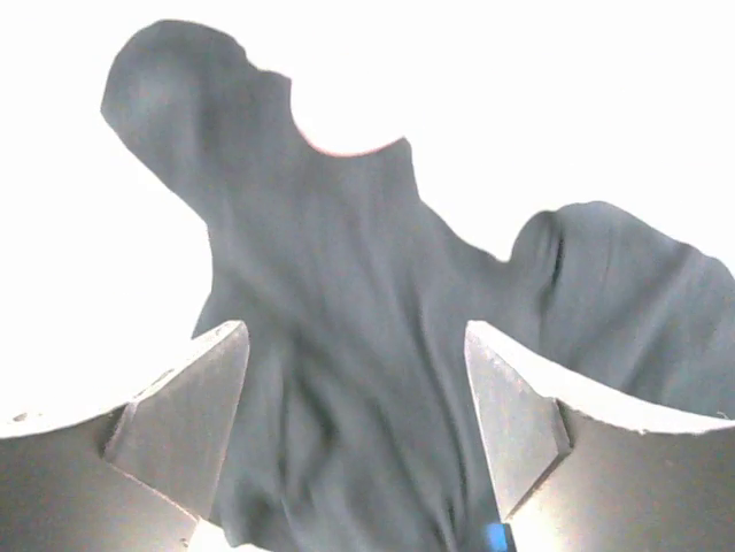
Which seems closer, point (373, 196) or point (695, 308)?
point (695, 308)

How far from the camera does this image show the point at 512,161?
0.803 feet

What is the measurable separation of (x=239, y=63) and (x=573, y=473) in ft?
1.023

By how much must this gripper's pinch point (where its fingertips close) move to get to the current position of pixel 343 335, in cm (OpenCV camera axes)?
(-1.1, 1.8, 14.0)

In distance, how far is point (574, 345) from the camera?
24.2 centimetres

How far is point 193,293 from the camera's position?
32.9 centimetres

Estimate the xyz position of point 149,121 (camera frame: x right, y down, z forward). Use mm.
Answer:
(-163, -118, 328)

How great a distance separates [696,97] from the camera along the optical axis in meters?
0.213

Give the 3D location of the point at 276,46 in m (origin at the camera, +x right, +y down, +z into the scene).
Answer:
(-0.061, -0.152, 0.287)

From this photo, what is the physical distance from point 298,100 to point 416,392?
0.649 ft

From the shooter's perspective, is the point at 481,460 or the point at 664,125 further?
the point at 481,460

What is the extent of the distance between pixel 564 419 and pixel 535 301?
0.184m

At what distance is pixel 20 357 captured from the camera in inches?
15.96

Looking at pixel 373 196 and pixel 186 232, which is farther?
pixel 186 232

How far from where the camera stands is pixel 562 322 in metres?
0.243

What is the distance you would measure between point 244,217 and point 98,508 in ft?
0.833

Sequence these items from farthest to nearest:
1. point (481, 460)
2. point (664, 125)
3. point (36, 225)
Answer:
point (36, 225), point (481, 460), point (664, 125)

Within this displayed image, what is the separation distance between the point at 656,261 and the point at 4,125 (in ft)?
1.650

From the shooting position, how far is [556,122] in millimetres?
235

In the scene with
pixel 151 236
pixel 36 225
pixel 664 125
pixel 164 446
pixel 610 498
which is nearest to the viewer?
pixel 610 498

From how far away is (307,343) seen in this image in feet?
0.980

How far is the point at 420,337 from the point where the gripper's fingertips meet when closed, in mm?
128

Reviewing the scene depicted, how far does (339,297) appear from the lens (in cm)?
28.8

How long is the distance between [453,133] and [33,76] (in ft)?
1.157

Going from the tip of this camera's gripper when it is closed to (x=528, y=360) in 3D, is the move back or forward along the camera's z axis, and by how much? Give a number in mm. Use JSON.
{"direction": "back", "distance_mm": 46}

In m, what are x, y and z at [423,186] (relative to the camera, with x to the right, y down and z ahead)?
(0.031, -0.056, 0.263)

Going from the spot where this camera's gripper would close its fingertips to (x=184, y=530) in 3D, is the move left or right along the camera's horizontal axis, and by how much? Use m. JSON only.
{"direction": "left", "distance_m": 0.036}
